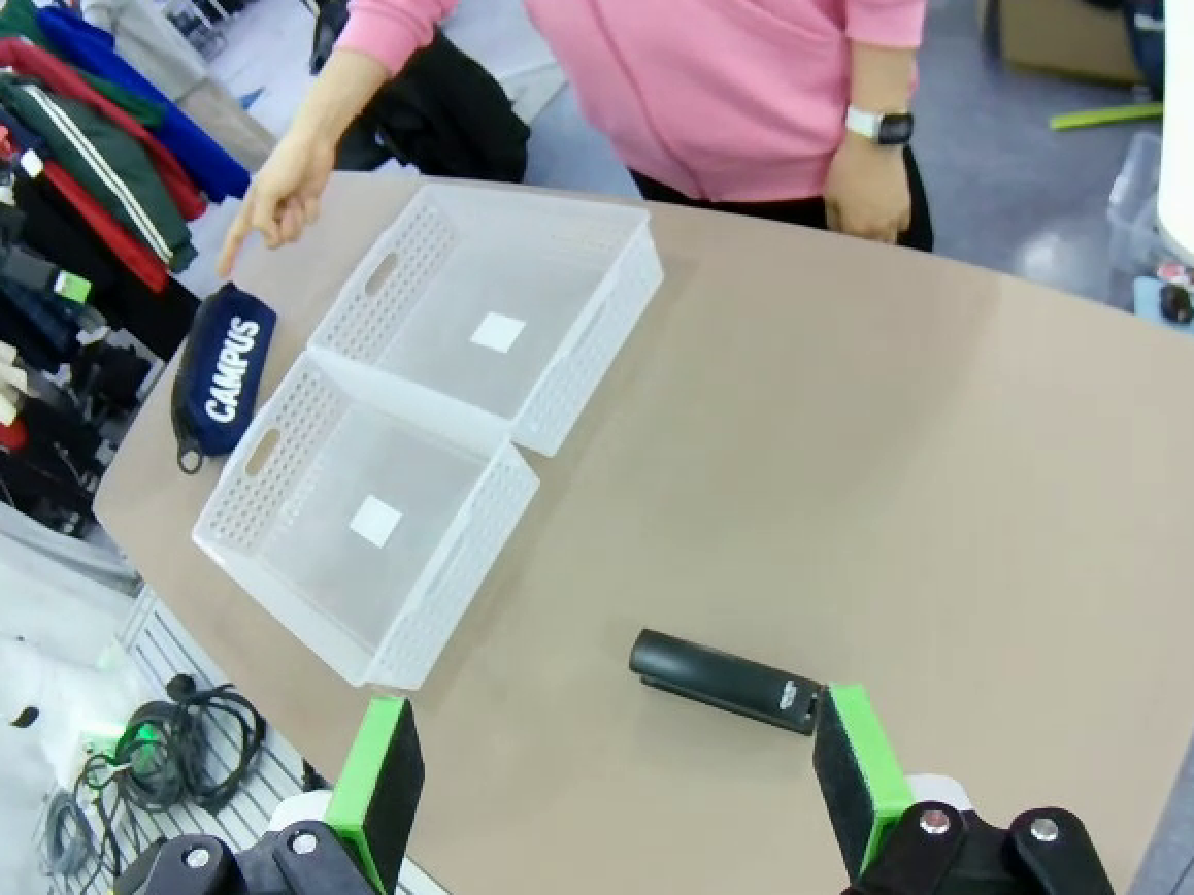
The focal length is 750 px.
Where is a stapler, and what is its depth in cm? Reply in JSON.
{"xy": [728, 683], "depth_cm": 42.5}
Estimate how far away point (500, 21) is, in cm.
293.3
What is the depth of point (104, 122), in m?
1.349
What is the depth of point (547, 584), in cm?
55.2
